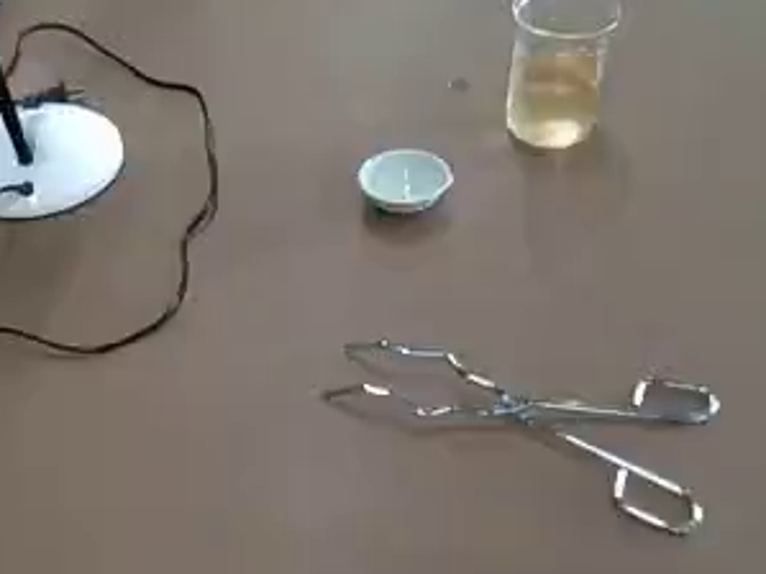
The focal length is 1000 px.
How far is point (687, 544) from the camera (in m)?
0.538
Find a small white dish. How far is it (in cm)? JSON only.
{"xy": [403, 180], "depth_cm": 73.4}
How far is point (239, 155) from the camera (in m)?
0.802
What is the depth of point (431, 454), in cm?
59.2
